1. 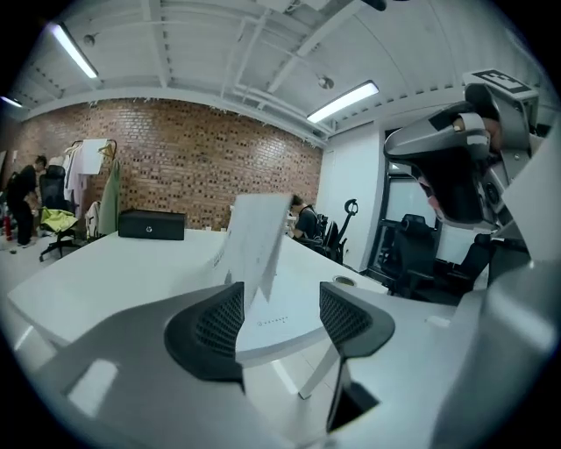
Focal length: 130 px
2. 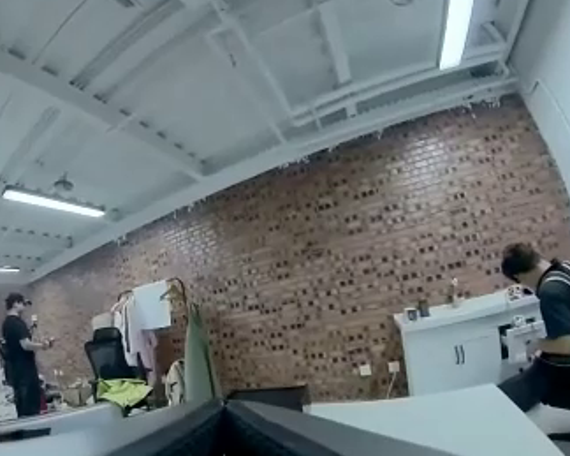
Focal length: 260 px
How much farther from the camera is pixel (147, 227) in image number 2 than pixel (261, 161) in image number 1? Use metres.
0.97 meters.
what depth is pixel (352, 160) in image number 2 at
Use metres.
2.50 meters.
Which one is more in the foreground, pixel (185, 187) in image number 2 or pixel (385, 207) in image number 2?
Pixel (385, 207) in image number 2.
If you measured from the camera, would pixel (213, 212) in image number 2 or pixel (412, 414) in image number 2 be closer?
Pixel (412, 414) in image number 2.
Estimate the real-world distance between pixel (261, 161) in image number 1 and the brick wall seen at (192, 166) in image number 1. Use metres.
1.14 meters.
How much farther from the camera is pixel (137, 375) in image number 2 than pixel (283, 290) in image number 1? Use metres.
1.95 meters.
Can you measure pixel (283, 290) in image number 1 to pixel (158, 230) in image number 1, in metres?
0.42 meters.
